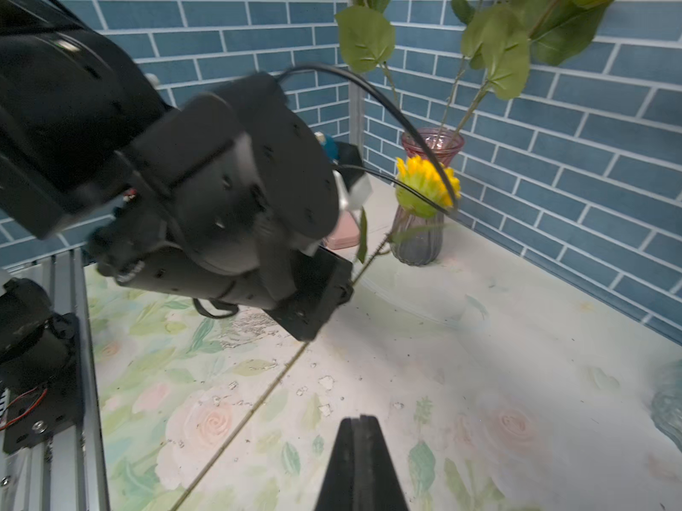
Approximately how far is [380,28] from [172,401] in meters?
0.529

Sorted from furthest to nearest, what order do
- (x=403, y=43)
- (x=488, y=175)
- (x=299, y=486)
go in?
(x=403, y=43)
(x=488, y=175)
(x=299, y=486)

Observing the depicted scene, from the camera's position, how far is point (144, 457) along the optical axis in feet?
1.090

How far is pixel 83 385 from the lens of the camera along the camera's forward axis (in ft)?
1.313

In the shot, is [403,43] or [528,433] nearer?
[528,433]

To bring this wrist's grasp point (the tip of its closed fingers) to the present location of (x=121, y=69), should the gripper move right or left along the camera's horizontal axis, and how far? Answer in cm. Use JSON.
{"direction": "left", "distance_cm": 10.0}

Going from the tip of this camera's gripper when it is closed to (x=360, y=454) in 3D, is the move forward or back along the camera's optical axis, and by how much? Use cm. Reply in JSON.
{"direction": "back", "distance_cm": 1.9}

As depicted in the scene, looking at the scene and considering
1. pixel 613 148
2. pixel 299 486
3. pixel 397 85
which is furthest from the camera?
pixel 397 85

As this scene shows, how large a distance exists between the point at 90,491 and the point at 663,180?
80.6 cm

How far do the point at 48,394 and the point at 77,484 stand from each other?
12.8 centimetres

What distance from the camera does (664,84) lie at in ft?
1.201

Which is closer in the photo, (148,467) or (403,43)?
(148,467)

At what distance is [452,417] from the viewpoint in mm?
352

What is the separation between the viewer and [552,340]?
43.1 cm

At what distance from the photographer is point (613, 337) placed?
1.421 feet

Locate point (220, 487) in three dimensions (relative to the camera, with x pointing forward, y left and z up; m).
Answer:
(0.308, 0.130, -0.234)

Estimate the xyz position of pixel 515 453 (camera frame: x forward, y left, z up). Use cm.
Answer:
(32.0, -20.3, -21.5)

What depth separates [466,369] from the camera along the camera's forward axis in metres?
0.399

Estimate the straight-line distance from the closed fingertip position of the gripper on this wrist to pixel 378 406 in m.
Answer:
0.303

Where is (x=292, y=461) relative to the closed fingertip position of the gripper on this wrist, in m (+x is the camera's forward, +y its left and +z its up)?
(0.229, 0.059, -0.166)

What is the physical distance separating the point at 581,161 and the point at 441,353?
37.7 centimetres

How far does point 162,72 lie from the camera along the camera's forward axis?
0.564m

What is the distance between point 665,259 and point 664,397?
0.689 feet

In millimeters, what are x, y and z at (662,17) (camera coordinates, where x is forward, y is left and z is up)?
(351, -401, 277)

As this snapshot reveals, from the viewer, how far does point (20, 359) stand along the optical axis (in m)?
0.362

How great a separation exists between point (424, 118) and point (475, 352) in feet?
1.657

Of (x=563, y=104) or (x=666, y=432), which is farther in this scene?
(x=563, y=104)
